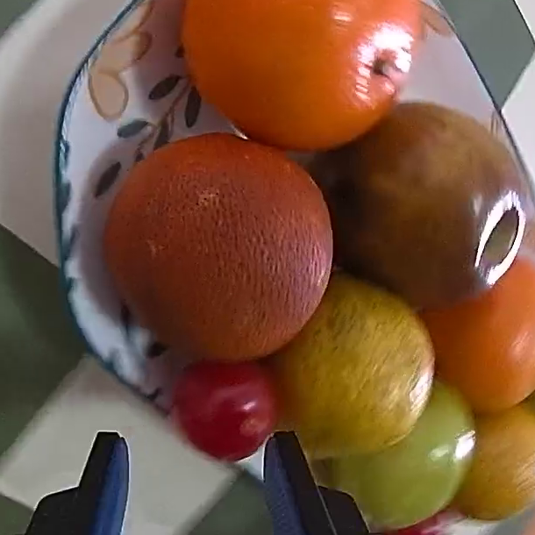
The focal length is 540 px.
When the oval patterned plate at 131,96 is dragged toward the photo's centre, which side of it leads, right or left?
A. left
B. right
B
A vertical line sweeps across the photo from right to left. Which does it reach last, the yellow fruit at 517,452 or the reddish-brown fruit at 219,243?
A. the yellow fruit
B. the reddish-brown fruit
B
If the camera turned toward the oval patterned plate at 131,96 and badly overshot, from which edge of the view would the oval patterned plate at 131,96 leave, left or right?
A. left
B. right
B
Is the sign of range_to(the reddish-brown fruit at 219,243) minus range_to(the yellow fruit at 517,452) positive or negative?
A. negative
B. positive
A
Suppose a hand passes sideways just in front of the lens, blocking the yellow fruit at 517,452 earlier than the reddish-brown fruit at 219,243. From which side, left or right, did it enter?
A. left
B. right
B
